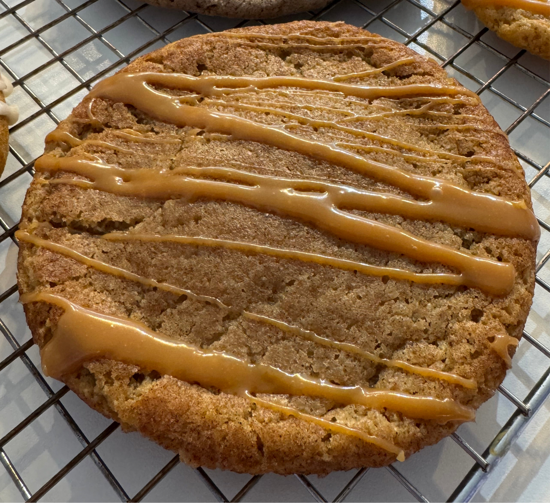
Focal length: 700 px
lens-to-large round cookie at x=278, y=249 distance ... 13.5 cm.
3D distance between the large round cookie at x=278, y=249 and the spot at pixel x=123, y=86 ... 5.1 cm.
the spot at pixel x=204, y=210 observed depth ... 13.8 cm.
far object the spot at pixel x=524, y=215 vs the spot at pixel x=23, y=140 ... The spot at pixel x=23, y=140.
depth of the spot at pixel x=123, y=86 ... 15.1 cm.
